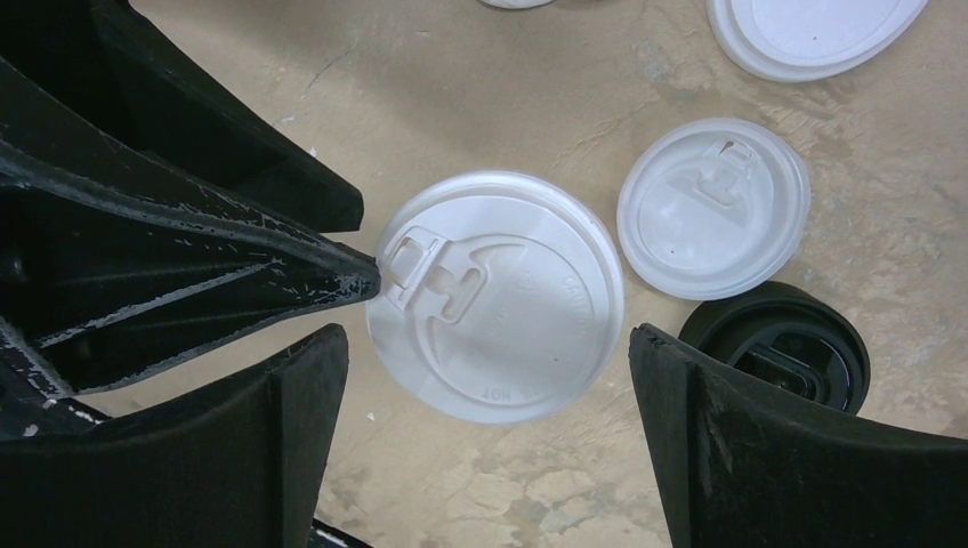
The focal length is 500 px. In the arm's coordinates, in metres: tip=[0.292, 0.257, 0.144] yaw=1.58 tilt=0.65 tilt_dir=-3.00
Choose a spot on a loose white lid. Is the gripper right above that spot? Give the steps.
Loose white lid: at (712, 206)
Where the gripper would land: (492, 318)
Error right in the picture ≈ 0.104 m
Error up in the picture ≈ 0.027 m
Picture right, in the arm's axes = (cos(yaw), sin(yaw)) = (cos(1.58), sin(1.58)) = (-0.009, 1.000)
Picture up, in the arm's axes = (-sin(yaw), cos(yaw)) = (-1.000, -0.009)
Move = error right * picture right + error up * picture up = 0.104 * (-0.009, 1.000) + 0.027 * (-1.000, -0.009) = (-0.028, 0.104) m
New position = tip + move = (0.292, 0.257) + (-0.028, 0.104) = (0.264, 0.361) m
Length of the move = sqrt((-0.028)^2 + 0.104^2) = 0.108 m
Lined up (within 0.02 m)? 0.108 >= 0.02, so no
